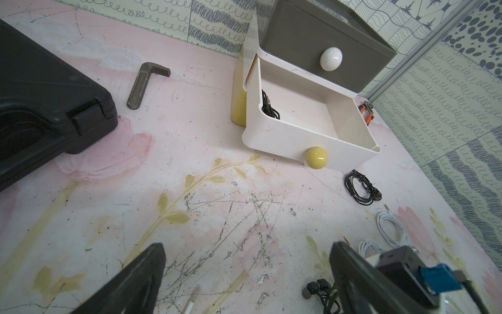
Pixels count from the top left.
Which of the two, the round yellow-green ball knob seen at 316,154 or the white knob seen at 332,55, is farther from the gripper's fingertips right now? the white knob
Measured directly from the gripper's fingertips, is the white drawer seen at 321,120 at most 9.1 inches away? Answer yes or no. no
